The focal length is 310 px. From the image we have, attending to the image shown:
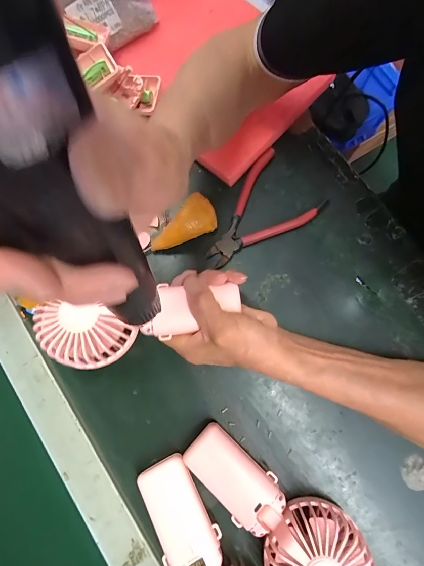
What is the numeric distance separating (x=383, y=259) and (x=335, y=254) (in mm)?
52

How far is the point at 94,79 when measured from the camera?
0.326m

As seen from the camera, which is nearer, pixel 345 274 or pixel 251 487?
pixel 251 487

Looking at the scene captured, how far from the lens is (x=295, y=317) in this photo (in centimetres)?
33.5

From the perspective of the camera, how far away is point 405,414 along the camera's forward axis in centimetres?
26.1

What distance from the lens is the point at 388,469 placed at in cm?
30.3

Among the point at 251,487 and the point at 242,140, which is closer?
the point at 251,487

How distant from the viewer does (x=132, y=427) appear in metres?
0.314

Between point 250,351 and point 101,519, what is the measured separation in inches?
8.56

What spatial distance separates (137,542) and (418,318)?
0.358 meters

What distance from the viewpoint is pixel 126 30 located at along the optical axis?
0.361 m

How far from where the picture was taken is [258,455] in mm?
309

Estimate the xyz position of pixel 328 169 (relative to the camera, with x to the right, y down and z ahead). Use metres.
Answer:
(0.137, -0.134, 0.367)

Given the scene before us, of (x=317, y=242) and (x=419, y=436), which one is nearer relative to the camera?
(x=419, y=436)

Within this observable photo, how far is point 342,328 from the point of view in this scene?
0.328 m

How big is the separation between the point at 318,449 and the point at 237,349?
14.5cm

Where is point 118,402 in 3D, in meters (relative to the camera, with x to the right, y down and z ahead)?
(-0.096, 0.122, 0.319)

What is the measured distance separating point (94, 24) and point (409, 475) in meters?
0.572

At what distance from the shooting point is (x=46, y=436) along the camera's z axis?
305mm

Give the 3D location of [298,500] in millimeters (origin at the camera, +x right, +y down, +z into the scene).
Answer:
(80, 202, 289)
